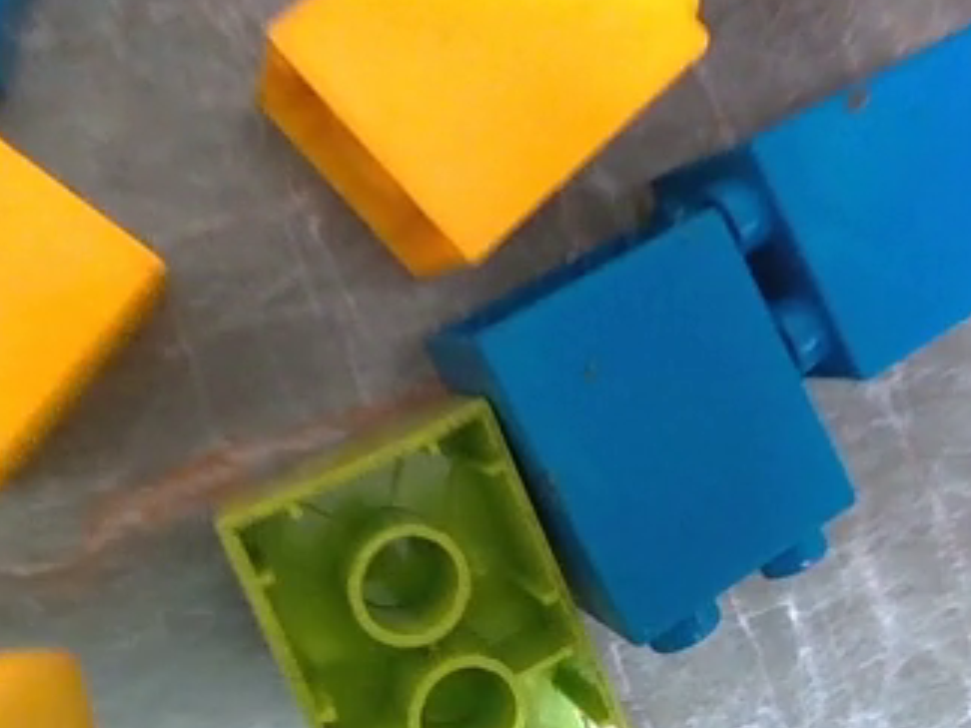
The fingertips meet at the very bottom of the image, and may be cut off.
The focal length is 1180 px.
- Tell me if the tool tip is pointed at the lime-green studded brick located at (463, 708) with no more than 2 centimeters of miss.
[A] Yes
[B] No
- B
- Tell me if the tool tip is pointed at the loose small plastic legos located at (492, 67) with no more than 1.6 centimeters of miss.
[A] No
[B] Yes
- A
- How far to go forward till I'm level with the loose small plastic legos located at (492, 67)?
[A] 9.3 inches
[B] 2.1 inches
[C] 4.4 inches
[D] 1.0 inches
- B
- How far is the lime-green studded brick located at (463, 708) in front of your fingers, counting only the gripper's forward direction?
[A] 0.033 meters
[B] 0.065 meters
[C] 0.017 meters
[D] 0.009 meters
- A
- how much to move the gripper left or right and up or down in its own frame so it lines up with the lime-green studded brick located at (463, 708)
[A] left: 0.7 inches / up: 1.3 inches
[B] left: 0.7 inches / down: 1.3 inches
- B
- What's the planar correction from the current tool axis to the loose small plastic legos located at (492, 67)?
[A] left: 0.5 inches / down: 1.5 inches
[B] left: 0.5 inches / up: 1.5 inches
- B
